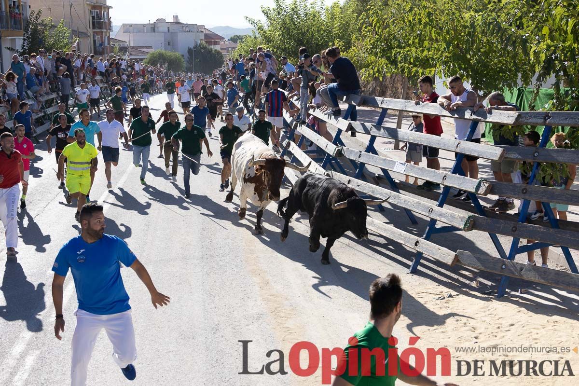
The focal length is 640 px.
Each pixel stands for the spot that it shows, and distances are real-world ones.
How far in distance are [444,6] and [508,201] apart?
830cm

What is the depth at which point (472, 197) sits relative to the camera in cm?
1027

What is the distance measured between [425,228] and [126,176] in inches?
346

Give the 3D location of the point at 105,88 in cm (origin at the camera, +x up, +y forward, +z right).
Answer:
(671, 4062, -1173)

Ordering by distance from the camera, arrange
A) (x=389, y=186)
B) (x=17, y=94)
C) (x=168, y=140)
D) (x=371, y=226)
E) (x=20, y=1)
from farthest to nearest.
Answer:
(x=20, y=1) → (x=17, y=94) → (x=168, y=140) → (x=389, y=186) → (x=371, y=226)

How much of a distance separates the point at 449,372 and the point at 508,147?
12.7ft

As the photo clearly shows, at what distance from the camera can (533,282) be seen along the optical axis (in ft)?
32.9

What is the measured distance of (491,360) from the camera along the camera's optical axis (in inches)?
285

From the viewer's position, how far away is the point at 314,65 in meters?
18.3

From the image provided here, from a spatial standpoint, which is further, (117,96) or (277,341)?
(117,96)

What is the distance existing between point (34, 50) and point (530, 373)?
39895 mm

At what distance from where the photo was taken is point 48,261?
10.4 m

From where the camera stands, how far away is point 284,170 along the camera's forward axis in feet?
53.3

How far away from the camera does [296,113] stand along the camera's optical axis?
19734 mm

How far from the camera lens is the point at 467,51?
16078 mm

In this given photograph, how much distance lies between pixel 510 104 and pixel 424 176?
2083 millimetres

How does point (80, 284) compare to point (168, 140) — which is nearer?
point (80, 284)

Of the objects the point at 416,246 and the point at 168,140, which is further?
the point at 168,140

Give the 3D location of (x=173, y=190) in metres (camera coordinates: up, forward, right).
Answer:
(0.07, 16.22, -2.96)

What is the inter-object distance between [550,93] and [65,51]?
3585 centimetres

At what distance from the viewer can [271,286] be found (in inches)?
377

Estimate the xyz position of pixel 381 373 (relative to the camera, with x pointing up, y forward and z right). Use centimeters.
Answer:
(-119, 419, 61)

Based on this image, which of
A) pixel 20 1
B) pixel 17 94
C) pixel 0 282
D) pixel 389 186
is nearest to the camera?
pixel 0 282
